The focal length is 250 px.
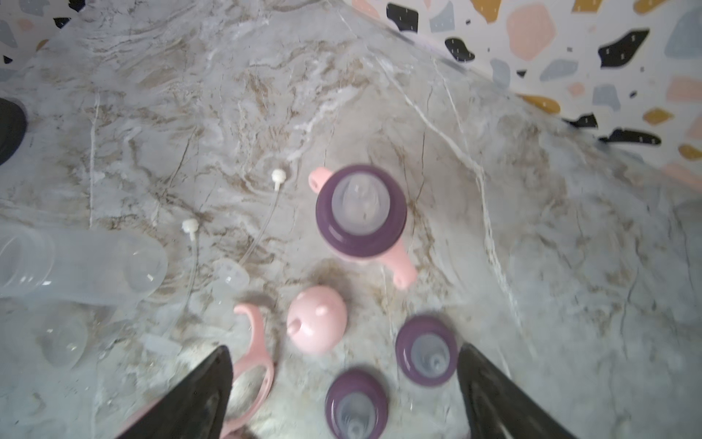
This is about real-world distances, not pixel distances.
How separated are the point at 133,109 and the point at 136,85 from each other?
1.61 inches

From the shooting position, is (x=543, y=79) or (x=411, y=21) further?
(x=411, y=21)

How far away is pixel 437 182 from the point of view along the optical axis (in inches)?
12.79

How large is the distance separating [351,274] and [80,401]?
0.348 metres

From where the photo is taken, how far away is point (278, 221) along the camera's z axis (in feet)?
1.065

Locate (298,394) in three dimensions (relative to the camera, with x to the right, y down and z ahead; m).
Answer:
(-0.054, 0.188, 0.280)

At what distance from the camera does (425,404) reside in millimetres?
269

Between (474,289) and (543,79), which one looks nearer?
(474,289)

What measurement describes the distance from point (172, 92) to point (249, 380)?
1.313ft

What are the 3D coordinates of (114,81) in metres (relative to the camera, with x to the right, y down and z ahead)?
(-0.367, -0.202, 0.389)

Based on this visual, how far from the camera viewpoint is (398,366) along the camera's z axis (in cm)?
28.0

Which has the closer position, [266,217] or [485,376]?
[485,376]

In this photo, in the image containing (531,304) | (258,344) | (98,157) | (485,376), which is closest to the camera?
(485,376)

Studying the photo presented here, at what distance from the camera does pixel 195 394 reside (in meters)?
0.072

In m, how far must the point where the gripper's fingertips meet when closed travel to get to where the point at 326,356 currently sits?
0.217

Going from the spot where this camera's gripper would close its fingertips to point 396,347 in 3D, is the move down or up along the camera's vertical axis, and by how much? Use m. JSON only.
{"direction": "down", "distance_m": 0.085}

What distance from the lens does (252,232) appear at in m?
0.323

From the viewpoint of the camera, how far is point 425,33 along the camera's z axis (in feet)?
1.251

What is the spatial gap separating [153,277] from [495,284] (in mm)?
425

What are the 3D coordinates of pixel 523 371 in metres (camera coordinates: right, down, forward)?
(0.197, 0.158, 0.272)

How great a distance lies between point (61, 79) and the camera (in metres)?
0.395

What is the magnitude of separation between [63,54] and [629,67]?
0.798m

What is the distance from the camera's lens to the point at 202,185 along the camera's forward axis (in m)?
0.341

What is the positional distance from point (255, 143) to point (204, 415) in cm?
32.6

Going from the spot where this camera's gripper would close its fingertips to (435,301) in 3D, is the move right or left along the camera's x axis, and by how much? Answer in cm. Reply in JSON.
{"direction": "right", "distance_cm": 10.6}

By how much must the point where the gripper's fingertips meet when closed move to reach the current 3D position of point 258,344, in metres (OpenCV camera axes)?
(-0.094, 0.075, 0.169)

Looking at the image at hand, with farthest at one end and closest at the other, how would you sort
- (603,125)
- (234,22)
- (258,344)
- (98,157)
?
(234,22), (98,157), (603,125), (258,344)
